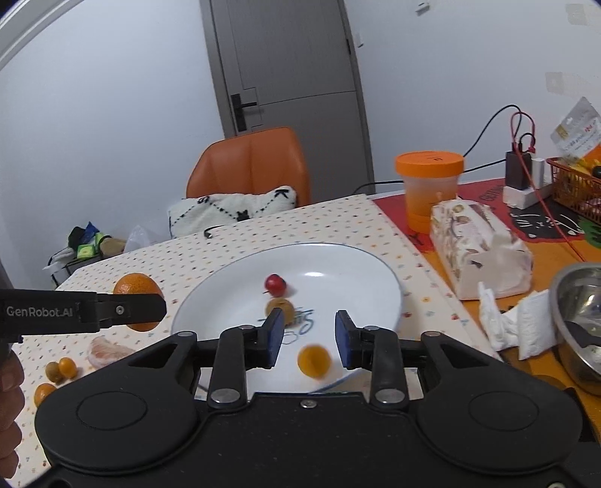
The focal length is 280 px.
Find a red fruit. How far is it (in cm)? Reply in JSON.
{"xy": [274, 283], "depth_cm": 28.9}
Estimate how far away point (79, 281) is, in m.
0.452
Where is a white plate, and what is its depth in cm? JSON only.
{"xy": [328, 278], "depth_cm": 29.7}
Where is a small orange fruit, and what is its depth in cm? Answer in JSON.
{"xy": [314, 361], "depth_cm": 18.2}
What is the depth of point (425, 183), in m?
0.342
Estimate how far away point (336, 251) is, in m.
0.304
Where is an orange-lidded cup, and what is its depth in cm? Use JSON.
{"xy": [431, 173], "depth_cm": 32.7}
